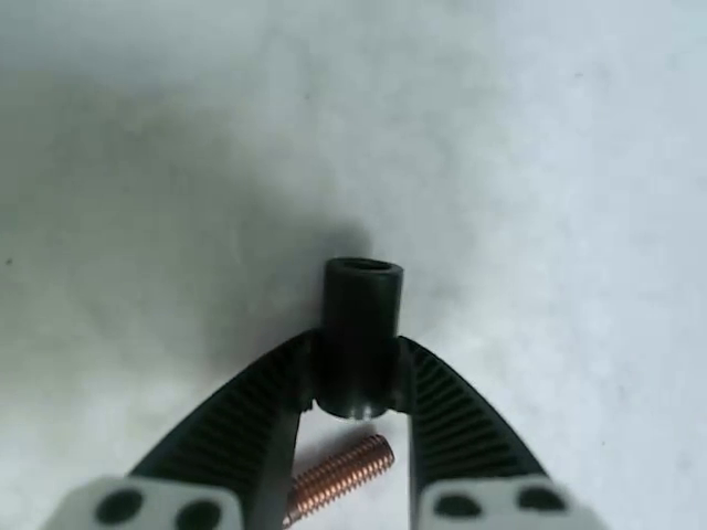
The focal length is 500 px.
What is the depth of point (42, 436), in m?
0.11
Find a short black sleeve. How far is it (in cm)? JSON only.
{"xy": [363, 301], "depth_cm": 11.4}
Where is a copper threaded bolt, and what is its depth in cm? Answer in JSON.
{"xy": [337, 474], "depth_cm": 13.3}
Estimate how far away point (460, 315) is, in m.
0.15
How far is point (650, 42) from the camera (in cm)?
16.1
